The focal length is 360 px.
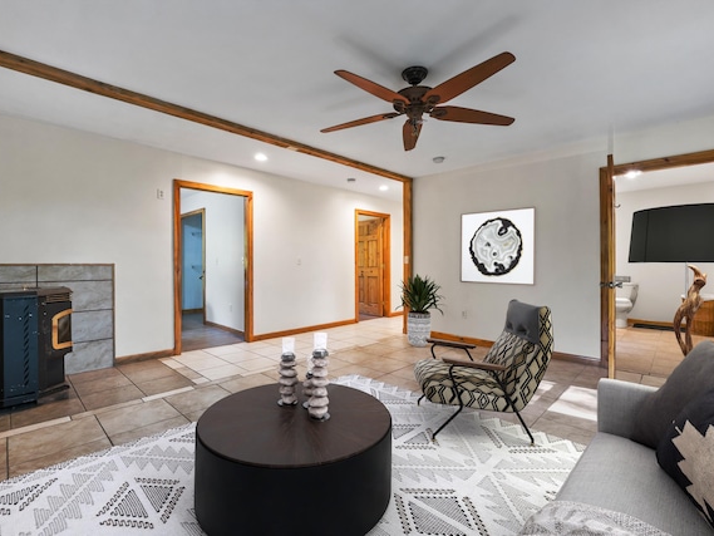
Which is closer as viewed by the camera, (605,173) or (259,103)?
(259,103)

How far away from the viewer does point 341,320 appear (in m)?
6.73

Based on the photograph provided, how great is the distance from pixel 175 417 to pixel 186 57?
8.54 ft

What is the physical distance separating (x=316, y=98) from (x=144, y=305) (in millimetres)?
3096

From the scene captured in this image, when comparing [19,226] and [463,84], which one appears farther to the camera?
[19,226]

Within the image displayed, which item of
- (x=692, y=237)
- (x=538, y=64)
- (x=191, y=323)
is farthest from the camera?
(x=191, y=323)

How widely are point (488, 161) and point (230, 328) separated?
4.74 metres

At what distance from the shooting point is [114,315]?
3976mm

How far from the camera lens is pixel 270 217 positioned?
552cm

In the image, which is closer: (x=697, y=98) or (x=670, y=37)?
(x=670, y=37)

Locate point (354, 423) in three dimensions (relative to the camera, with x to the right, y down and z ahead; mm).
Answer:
(-16, 759, 1778)

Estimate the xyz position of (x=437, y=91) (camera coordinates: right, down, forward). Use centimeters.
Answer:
(53, -117, 243)

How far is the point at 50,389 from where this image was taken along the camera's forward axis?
117 inches

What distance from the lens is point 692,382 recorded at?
4.78 feet

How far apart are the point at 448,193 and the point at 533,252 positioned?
1527 millimetres

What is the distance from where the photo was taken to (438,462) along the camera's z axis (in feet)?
7.17

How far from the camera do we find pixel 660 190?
6.59m

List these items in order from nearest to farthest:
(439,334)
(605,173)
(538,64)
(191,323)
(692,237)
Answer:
(692,237) < (538,64) < (605,173) < (439,334) < (191,323)

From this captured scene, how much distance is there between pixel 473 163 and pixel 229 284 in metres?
4.28

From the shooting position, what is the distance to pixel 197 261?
786 centimetres

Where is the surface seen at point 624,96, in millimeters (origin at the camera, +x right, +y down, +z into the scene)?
(2226, -1437, 3140)

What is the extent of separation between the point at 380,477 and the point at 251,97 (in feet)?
9.75

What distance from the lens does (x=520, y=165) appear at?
4.90 metres
